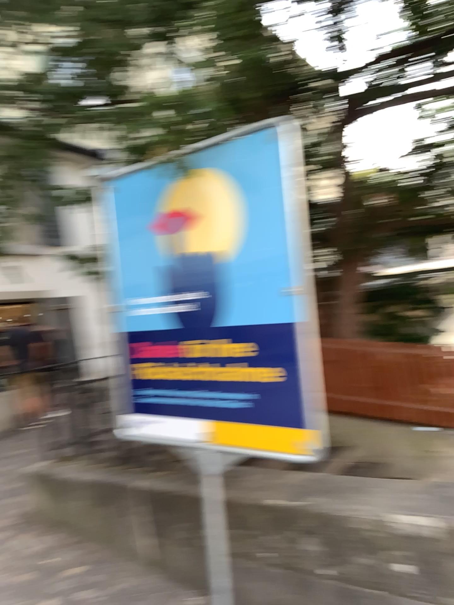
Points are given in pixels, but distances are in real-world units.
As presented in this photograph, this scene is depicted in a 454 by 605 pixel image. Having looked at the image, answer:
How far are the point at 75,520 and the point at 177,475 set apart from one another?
46.6 inches

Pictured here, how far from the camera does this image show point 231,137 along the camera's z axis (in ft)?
6.37

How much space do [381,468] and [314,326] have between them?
46.0 inches

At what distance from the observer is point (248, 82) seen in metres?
1.83

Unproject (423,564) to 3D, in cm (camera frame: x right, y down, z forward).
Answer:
(79, 107, 204)

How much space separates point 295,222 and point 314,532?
58.9 inches

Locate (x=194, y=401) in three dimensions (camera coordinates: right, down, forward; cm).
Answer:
(-15, 44, 218)

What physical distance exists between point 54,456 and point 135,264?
102 inches

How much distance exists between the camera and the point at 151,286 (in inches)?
90.7

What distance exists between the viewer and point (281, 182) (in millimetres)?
1850

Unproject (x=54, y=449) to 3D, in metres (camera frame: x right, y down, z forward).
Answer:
(-1.45, 1.24, 4.22)

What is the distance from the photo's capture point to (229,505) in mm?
2742

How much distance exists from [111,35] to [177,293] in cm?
183

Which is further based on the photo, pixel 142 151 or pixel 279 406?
pixel 142 151

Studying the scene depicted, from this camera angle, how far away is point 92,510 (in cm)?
366

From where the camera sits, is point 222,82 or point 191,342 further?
point 191,342

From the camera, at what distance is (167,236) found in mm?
2225

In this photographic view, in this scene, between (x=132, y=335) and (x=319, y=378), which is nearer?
(x=319, y=378)

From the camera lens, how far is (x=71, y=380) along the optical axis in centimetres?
414

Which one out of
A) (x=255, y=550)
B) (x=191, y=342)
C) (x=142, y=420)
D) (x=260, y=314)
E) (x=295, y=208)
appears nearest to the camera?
(x=295, y=208)

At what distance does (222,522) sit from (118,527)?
102cm

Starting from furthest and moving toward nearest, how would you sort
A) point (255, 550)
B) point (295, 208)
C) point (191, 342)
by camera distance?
point (255, 550) → point (191, 342) → point (295, 208)

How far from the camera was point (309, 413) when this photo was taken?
1.86 meters
